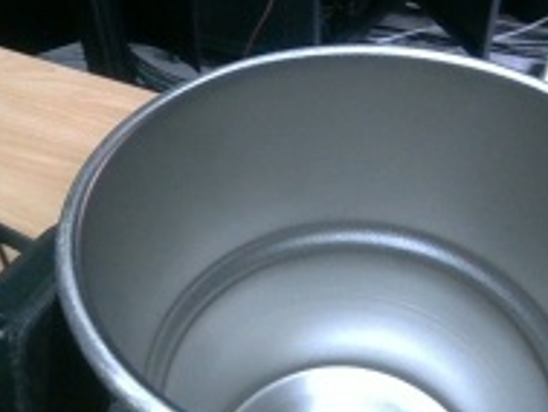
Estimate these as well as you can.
- What's the distance to the spot at column 494, row 372 from the camera position (centimetres)?
- 11.3cm.
- In this picture, how far from the camera is the spot at column 491, row 314 (centimetres)?
- 11.3cm.
- The spot at column 288, row 311 vs the spot at column 384, row 13: is the first one farther from the camera? Reply YES or NO.
- NO.
- distance from camera to the spot at column 381, row 201 (centimetres)?
- 11.7cm.
